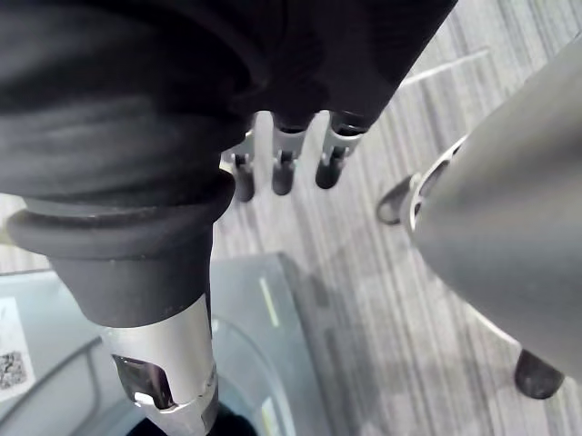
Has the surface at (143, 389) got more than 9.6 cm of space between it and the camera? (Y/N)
N.

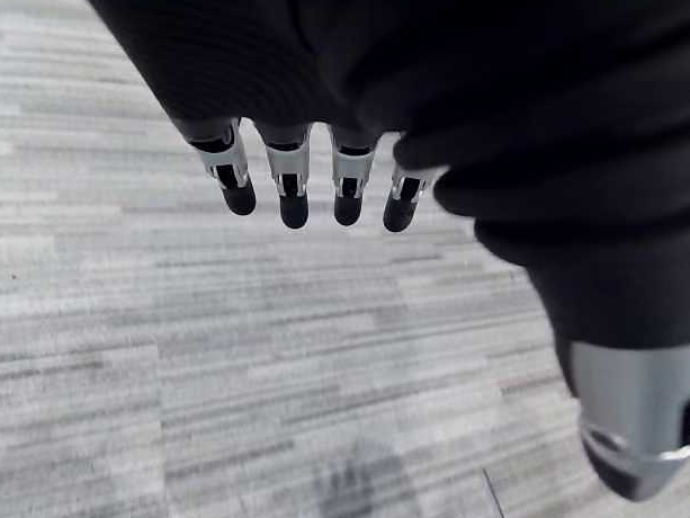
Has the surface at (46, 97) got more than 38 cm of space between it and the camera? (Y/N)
Y.

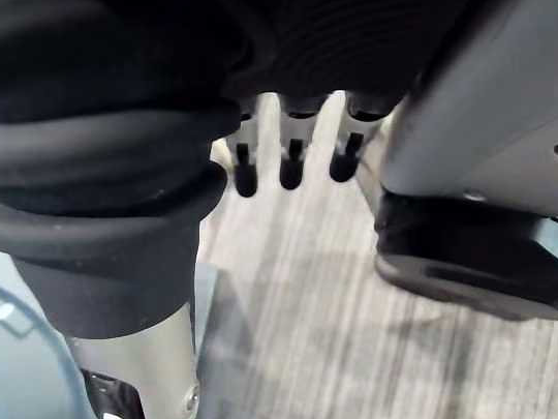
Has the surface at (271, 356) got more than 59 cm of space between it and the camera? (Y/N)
N.

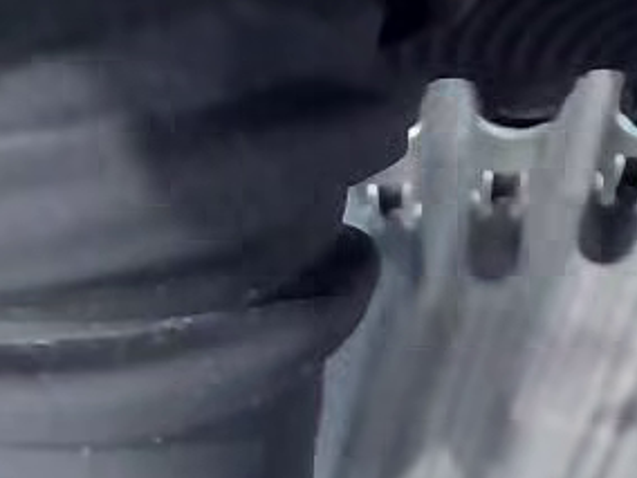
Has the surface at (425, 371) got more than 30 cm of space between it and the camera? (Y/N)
Y.

